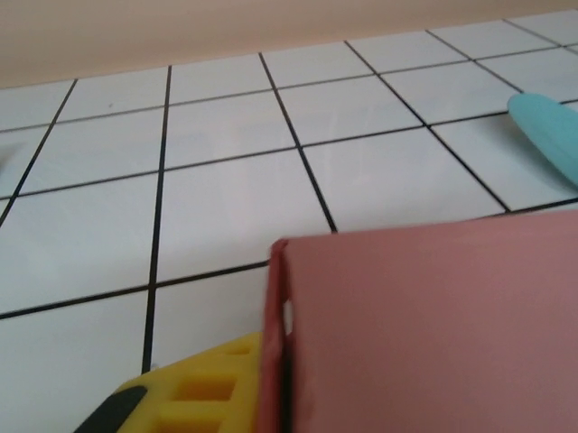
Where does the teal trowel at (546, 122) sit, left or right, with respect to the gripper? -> Pretty sure it's right.
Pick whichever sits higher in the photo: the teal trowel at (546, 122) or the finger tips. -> In the photo, the teal trowel at (546, 122) appears higher than the finger tips.
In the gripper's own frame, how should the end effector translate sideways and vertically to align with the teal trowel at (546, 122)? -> It's 6.5 inches right and 1.0 inches up in the gripper's frame.
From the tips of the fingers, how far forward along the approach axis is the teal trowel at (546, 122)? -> The teal trowel at (546, 122): 6.5 inches.
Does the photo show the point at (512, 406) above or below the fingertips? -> The point at (512, 406) appears below the fingertips in the photo.
